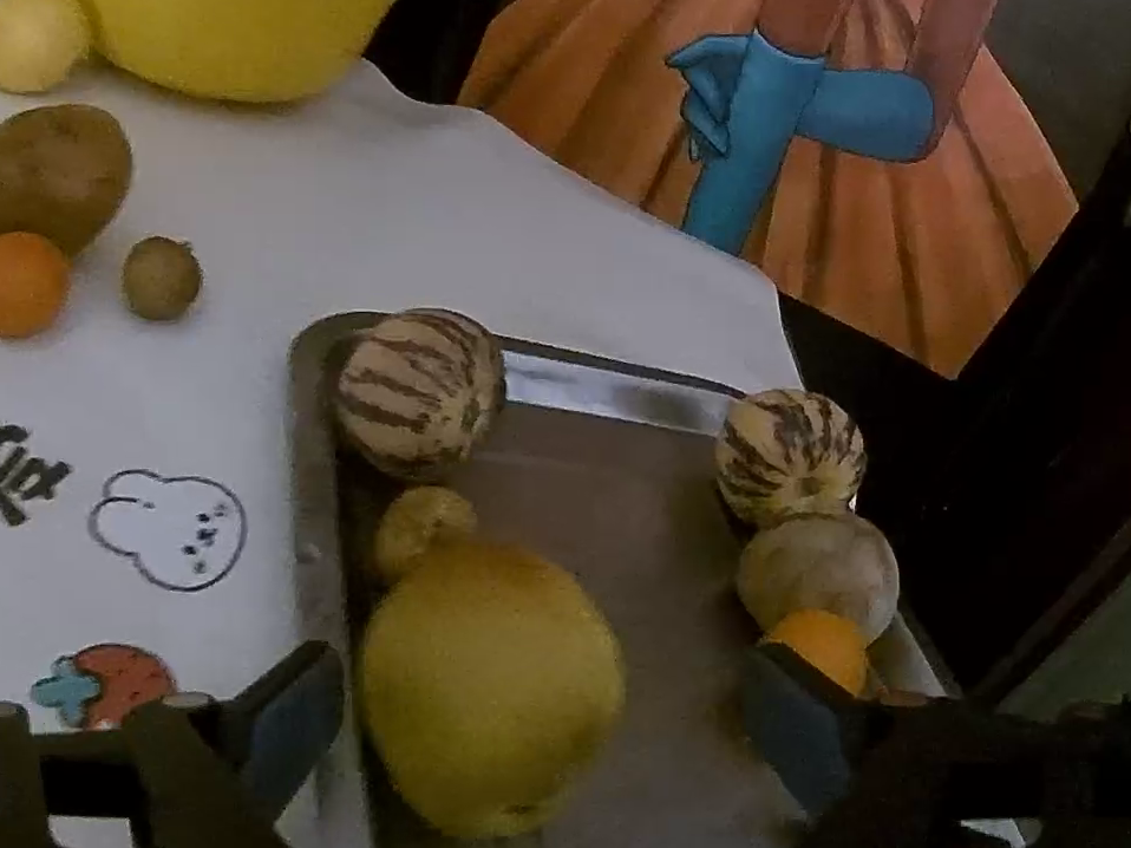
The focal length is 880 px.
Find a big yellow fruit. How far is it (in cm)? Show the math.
Position in the image: (486, 658)
Edges: (401, 796), (567, 573)
Apparent size = √((567 - 401)² + (796 - 573)²) = 278 px
Real size ≈ 5.5 cm
Distance from the camera = focal length · real size / apparent size = 880 · 5.5 / 278 = 17.4 cm
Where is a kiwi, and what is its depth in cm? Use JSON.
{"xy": [158, 268], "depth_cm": 25.9}
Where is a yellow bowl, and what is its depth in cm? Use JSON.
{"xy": [224, 18], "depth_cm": 36.5}
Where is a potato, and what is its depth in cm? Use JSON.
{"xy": [47, 173], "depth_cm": 23.6}
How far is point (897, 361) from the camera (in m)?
0.887
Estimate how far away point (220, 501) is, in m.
0.224
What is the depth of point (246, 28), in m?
0.375
